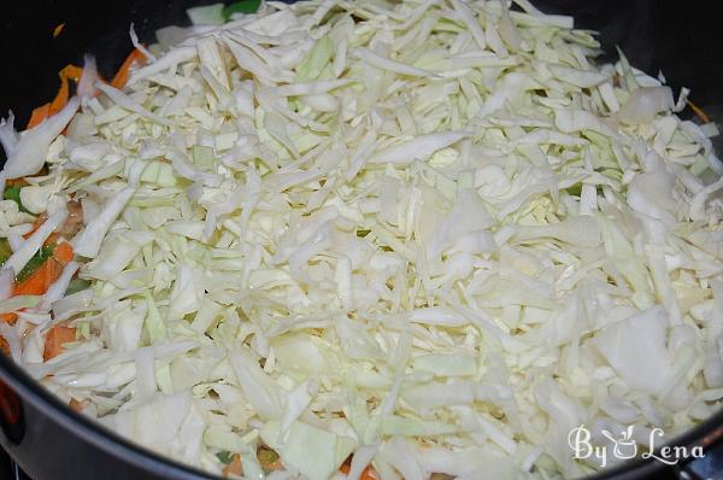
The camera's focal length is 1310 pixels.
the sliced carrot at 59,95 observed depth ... 21.6 inches
